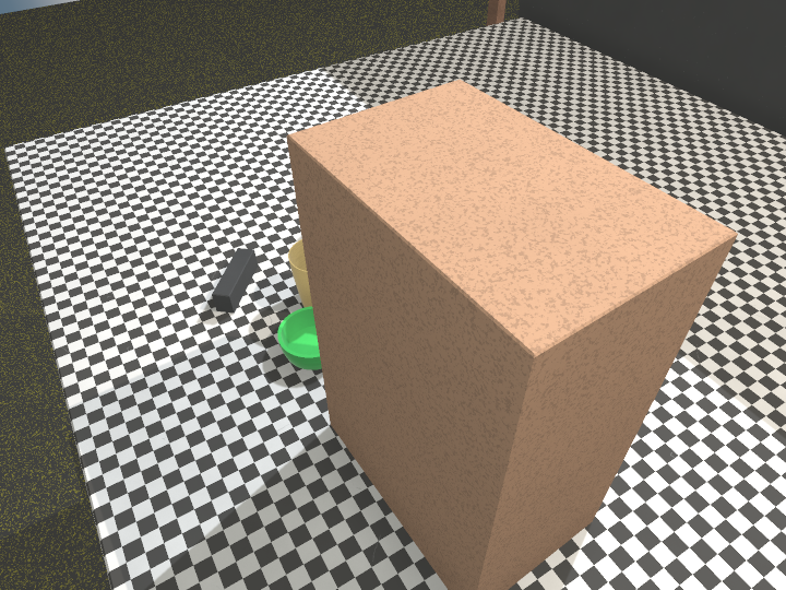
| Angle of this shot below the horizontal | 44 degrees |
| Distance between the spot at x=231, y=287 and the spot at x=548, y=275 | 0.39 meters |
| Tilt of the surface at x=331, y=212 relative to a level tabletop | 90 degrees |
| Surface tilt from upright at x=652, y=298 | 0 degrees |
